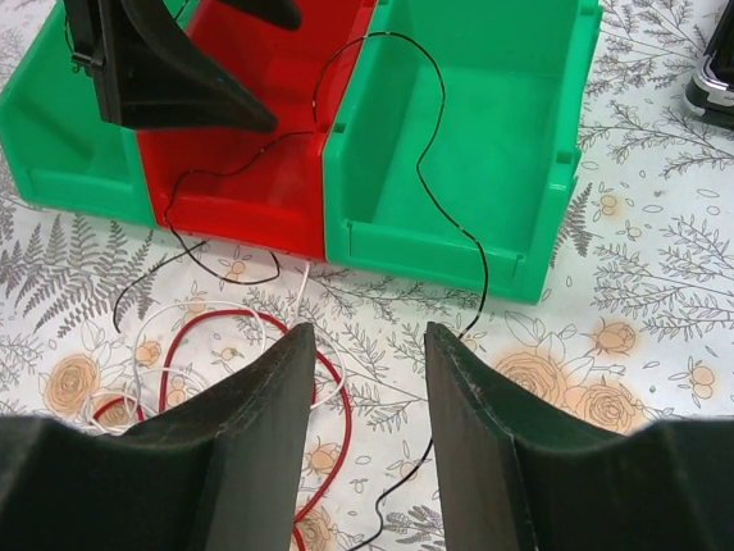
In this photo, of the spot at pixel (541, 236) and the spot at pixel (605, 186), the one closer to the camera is the spot at pixel (541, 236).
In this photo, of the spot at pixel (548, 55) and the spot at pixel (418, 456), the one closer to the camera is the spot at pixel (418, 456).
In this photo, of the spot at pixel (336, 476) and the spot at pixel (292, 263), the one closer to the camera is the spot at pixel (336, 476).
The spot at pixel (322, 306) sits 31 centimeters from the camera.
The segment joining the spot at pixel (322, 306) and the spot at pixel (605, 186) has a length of 19 centimeters.
